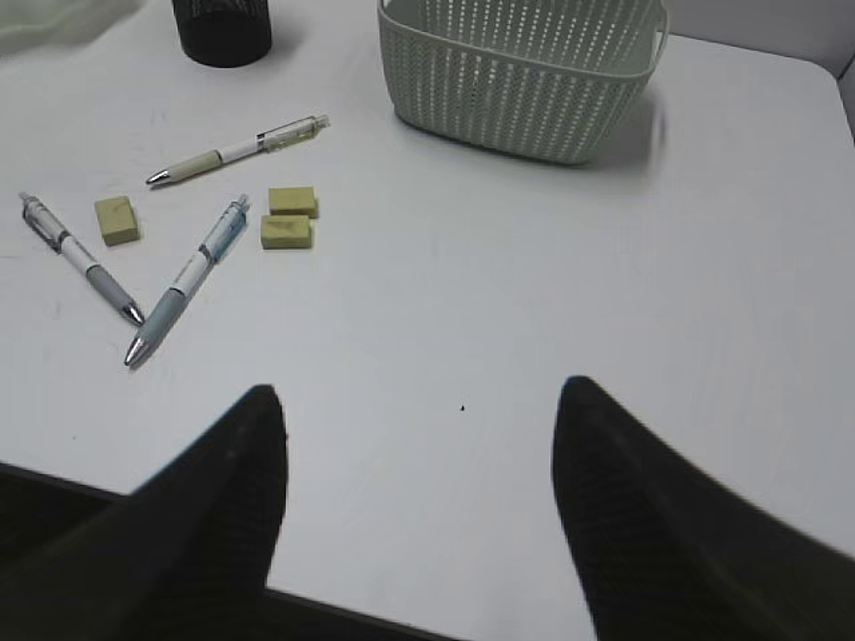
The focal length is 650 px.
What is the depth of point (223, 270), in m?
0.421
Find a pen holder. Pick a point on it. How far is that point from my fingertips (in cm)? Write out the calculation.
Where the fingertips would meet: at (423, 433), depth ≈ 12.1 cm
Pen holder: at (223, 32), depth ≈ 53.4 cm
Forward = object depth - fingertip depth = 53.4 - 12.1 = 41.3 cm
Right of the fingertips ≈ -16.6 cm
Down from the fingertips ≈ -23.8 cm
Straight-line distance = sqrt(forward^2 + right^2 + down^2) = sqrt(41.3^2 + (-16.6)^2 + (-23.8)^2) = 50.5 cm
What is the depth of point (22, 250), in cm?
41.7
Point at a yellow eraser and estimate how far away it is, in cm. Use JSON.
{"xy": [116, 221], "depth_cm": 42.4}
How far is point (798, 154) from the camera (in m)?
0.541
